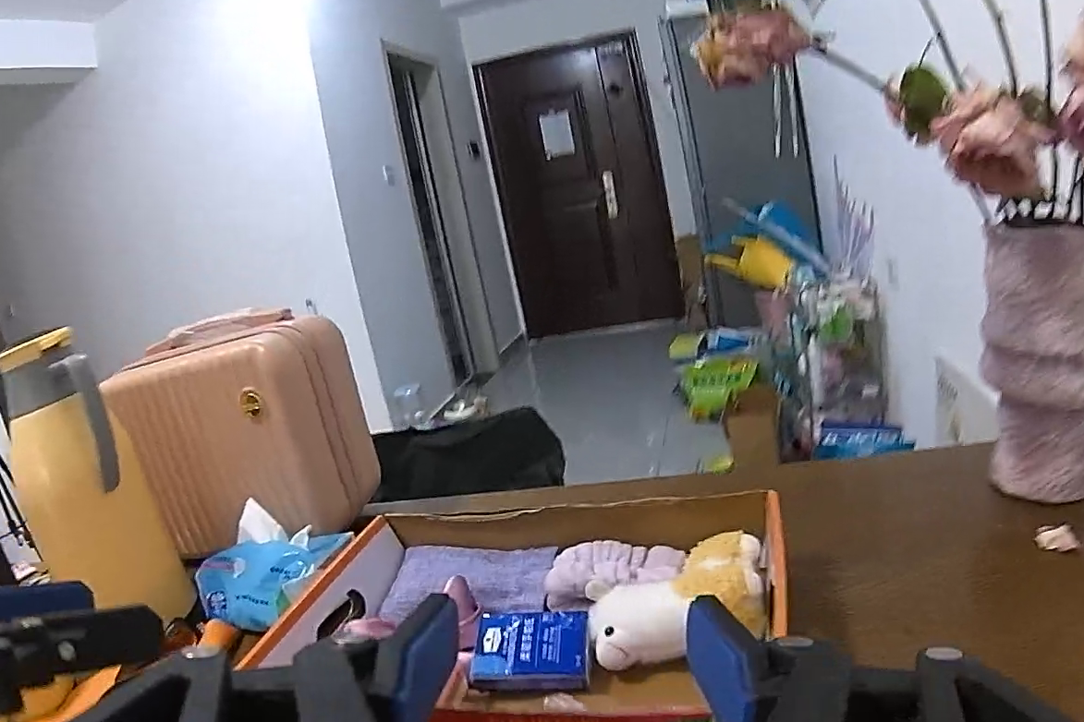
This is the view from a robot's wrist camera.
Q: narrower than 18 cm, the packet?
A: yes
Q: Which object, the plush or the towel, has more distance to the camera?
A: Looks like the towel.
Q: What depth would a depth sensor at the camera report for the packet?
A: The depth is 42.7 cm.
